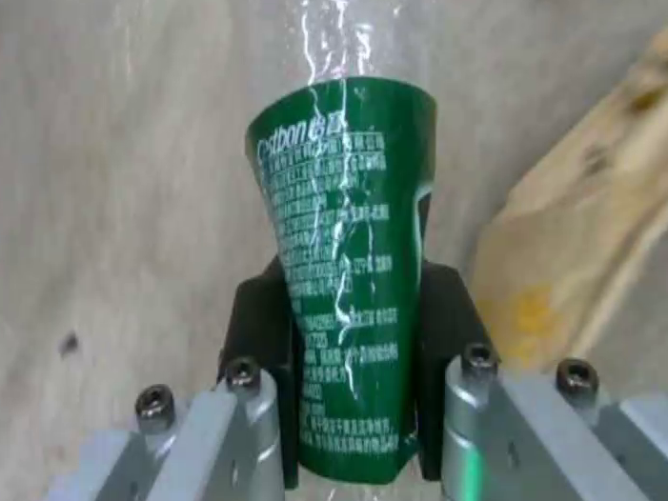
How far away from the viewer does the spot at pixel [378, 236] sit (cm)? 9.9 cm
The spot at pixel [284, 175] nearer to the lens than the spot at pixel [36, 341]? yep
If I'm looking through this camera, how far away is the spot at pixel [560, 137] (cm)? 27.4 cm
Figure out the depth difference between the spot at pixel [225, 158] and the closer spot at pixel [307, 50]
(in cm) 19.1 cm
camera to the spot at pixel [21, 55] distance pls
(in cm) 32.7 cm
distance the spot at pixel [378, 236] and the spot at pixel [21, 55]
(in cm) 34.7 cm
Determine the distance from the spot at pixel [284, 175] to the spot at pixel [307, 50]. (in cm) 2.1 cm
